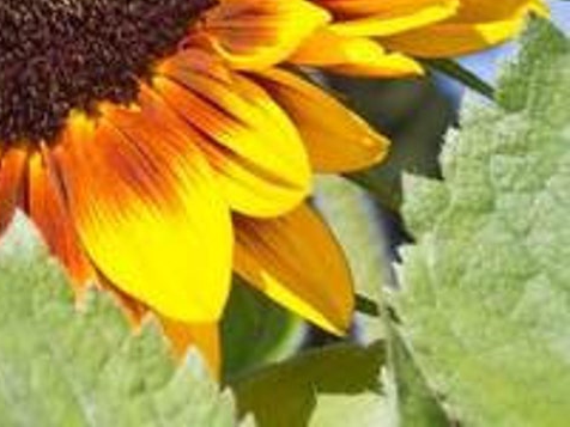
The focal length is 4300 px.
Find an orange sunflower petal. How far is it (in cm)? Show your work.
Pixel: (149, 208)
Endpoints: (99, 113), (211, 319)
Span in pixels = √((211 − 99)² + (319 − 113)²) = 234 px
Actual span ≈ 2.9 cm
Distance = focal length × actual span / span in pixels = 4300 × 2.9 / 234 = 53.3 cm
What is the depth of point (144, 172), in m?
0.544
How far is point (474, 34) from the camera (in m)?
0.514
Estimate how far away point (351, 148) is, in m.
0.512
